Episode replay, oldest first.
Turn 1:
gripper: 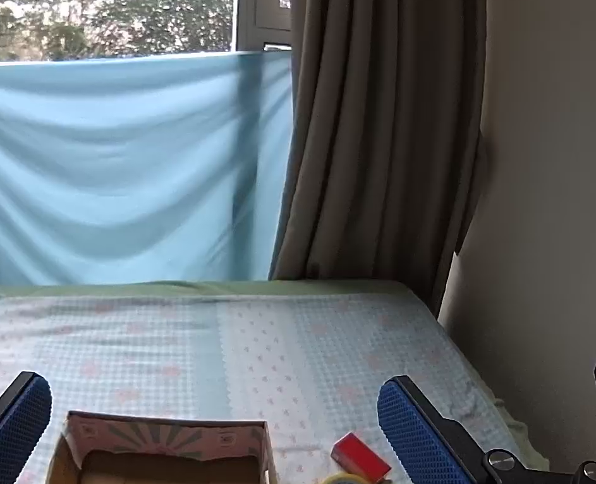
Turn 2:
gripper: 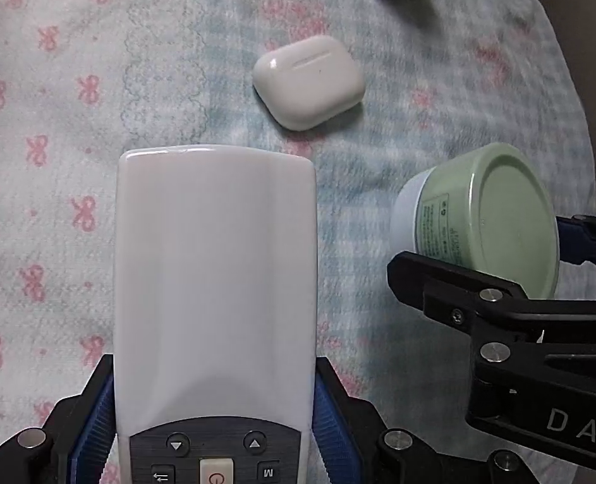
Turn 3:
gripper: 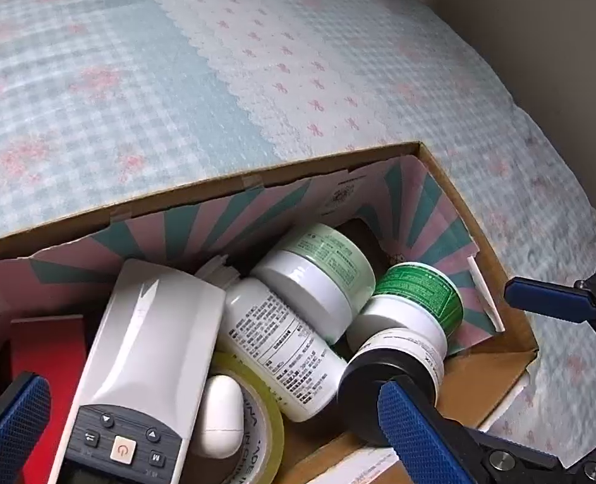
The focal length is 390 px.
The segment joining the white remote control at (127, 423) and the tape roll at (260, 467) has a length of 77 mm.
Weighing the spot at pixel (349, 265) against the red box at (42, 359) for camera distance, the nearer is the red box at (42, 359).
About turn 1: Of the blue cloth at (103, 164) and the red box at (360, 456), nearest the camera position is the red box.
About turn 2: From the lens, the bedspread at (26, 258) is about 140 mm away.
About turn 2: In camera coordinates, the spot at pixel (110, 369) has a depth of 94 mm.
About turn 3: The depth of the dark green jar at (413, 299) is 225 mm.
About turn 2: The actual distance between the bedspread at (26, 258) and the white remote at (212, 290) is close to 105 mm.
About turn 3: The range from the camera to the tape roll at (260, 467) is 180 mm.
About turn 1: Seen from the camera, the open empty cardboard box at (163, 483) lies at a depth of 532 mm.
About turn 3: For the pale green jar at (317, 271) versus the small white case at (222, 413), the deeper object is the pale green jar.
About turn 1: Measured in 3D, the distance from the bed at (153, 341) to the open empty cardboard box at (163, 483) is 401 mm.
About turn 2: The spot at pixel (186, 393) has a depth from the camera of 91 mm.
